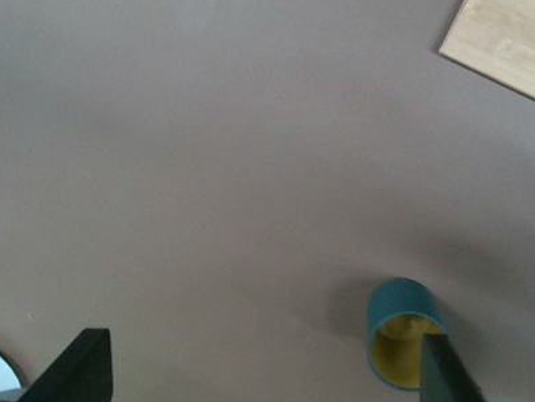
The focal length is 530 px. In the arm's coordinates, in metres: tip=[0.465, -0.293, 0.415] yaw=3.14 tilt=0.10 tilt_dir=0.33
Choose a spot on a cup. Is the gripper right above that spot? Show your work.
Cup: at (402, 306)
Spot straight below the gripper: (328, 171)
Gap right in the picture ≈ 0.076 m
Gap up in the picture ≈ -0.128 m
Picture right, in the arm's axes = (cos(yaw), sin(yaw)) = (cos(3.14), sin(3.14)) = (-1.000, 0.002)
Picture up, in the arm's axes = (-sin(yaw), cos(yaw)) = (-0.002, -1.000)
Move = gap right · picture right + gap up · picture up = 0.076 · (-1.000, 0.002) + (-0.128) · (-0.002, -1.000) = (-0.076, 0.128) m
Goal = tip + move = (0.465, -0.293) + (-0.076, 0.128) = (0.389, -0.165) m
Distance to move = √((-0.076)² + 0.128²) = 0.149 m
Lined up (within 0.02 m)? 0.149 ≥ 0.02, so no
